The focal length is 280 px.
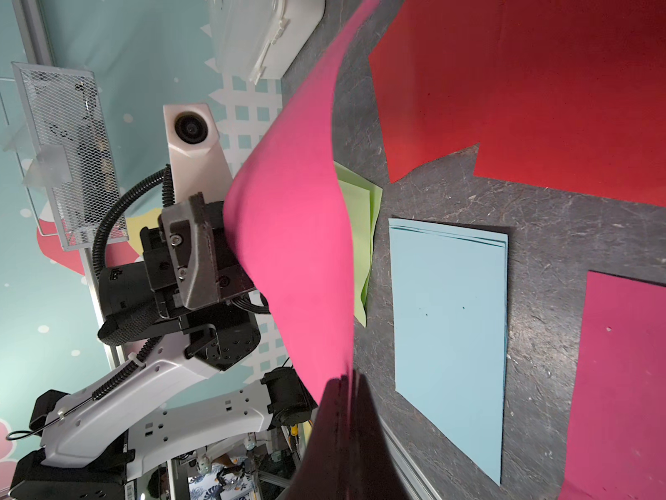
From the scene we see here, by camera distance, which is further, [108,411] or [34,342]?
[34,342]

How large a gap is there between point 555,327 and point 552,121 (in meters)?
0.132

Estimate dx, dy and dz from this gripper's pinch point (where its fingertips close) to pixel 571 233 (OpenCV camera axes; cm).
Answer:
(15.3, -5.8, 8.0)

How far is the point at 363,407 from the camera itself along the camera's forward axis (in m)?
0.081

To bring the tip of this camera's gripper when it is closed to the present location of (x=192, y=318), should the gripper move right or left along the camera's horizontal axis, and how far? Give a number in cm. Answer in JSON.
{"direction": "left", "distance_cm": 14.8}

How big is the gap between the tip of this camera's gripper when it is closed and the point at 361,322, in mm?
359

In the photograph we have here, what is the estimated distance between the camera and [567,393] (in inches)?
7.64

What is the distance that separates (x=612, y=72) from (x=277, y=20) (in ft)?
1.326

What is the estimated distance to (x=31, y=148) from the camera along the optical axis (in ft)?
1.357

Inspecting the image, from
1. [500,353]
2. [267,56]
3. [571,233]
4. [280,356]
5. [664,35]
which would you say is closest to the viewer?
[664,35]

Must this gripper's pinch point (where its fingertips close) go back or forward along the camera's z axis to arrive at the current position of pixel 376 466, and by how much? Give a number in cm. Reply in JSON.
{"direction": "back", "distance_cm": 3.3}

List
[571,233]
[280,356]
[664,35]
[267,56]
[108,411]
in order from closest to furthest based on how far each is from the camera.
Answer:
[664,35]
[571,233]
[108,411]
[267,56]
[280,356]

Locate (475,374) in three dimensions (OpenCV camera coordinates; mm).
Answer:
(135, 109, 262)

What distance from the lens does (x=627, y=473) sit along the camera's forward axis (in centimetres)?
17.0

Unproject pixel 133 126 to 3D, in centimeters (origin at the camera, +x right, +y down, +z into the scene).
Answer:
(-40.6, -23.4, 57.8)

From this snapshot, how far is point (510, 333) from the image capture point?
0.227 m

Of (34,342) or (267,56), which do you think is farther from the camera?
(34,342)

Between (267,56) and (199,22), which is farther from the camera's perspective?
(199,22)

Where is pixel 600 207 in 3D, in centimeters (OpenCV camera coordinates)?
(16.2, -2.4, 16.2)

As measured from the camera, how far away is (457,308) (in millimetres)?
269

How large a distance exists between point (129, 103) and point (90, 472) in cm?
57.6

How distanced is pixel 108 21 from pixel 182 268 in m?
0.620

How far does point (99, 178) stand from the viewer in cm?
46.5

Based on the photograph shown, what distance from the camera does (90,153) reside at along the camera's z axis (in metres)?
0.452

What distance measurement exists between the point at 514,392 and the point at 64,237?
0.637 meters

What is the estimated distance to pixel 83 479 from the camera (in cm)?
32.7

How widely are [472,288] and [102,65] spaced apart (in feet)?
2.379
